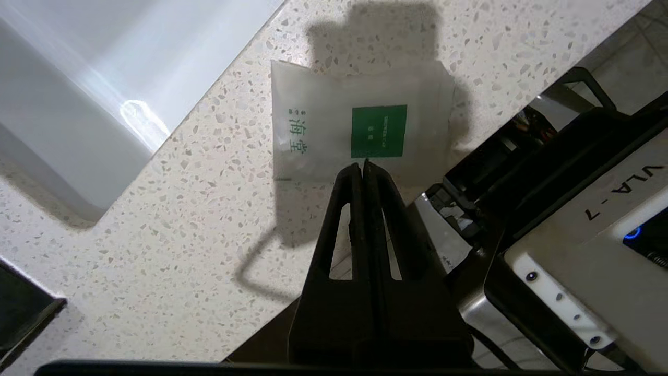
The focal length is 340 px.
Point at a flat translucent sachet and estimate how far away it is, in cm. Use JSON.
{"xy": [360, 120], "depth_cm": 17.2}
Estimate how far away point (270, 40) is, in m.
0.18
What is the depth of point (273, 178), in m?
0.20
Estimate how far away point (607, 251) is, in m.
0.24
